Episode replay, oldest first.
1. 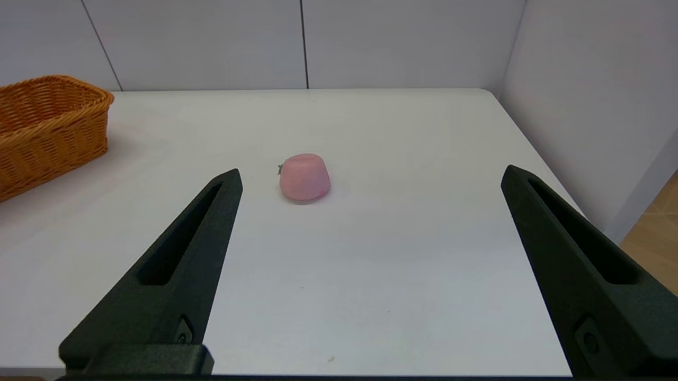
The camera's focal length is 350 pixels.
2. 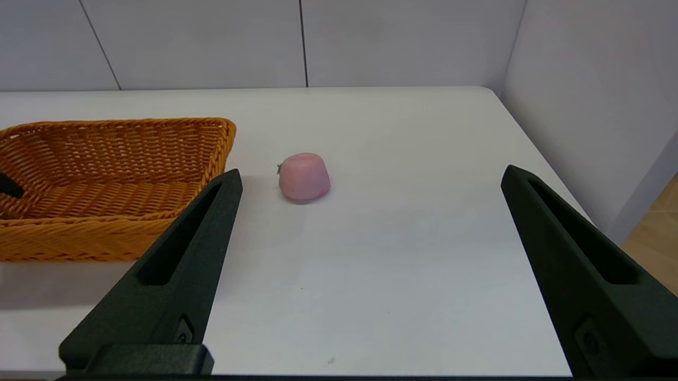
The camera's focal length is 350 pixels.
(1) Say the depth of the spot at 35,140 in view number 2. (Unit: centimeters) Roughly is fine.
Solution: 45 centimetres
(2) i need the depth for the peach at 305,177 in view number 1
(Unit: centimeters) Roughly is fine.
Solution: 43 centimetres
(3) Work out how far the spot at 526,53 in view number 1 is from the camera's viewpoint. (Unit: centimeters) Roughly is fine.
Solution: 58 centimetres
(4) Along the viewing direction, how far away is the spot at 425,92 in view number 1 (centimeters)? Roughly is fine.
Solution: 68 centimetres
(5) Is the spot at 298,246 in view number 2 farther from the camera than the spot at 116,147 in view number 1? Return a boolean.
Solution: false
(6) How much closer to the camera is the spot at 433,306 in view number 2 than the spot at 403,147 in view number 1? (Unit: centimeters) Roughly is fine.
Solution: 20 centimetres
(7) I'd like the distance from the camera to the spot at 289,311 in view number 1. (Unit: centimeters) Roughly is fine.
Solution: 33 centimetres
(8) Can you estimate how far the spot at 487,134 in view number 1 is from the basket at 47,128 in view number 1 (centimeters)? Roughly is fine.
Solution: 67 centimetres
